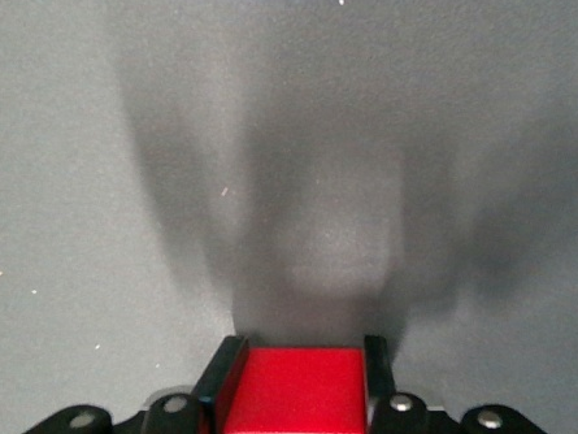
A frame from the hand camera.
Point (303, 325) and the red cube near (298, 407): which of them is farther from the lens? -> point (303, 325)
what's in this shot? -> A red block between the black fingers of a gripper, in front of a plain grey surface with soft shadows and a few pale specks.
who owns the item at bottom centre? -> can't tell from the photo
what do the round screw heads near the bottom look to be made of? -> metal, by the look of it
